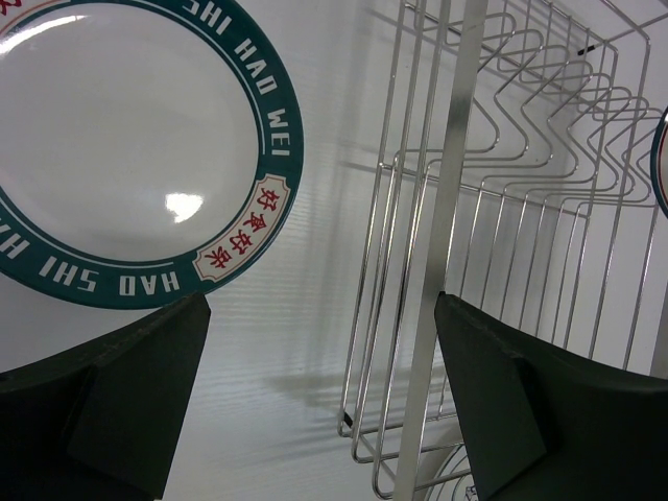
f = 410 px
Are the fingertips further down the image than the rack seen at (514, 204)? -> yes
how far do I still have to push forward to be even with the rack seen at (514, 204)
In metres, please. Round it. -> 0.20 m
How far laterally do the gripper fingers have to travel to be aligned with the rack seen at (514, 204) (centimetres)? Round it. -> 18 cm to the right
